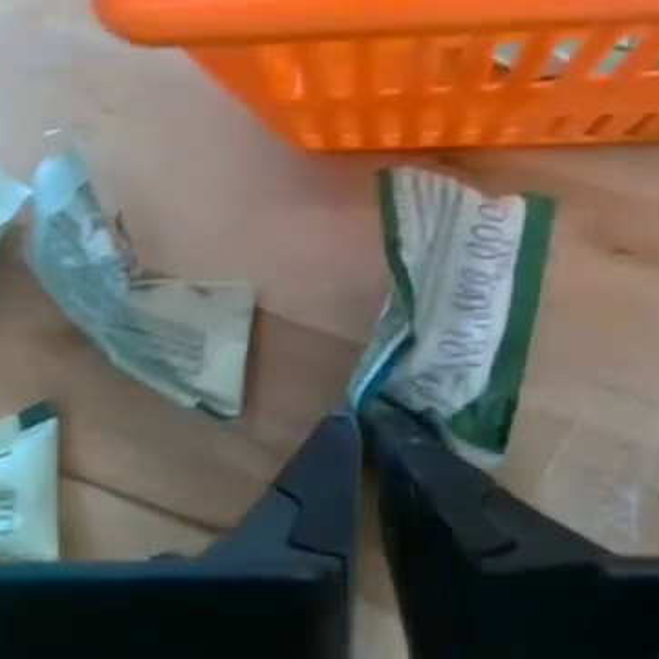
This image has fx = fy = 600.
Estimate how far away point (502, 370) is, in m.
0.102
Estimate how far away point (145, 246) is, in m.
0.119
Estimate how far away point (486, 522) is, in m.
0.066
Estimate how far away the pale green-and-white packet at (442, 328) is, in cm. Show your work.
Actual size: about 4.0 cm
Edge pixels: (426, 416), (468, 187)
Size in the image = sqrt((468 - 426)^2 + (416 - 187)^2) = 233 px
Distance from the camera = focal length * actual size / size in the image = 600 * 4.0 / 233 = 10.3 cm
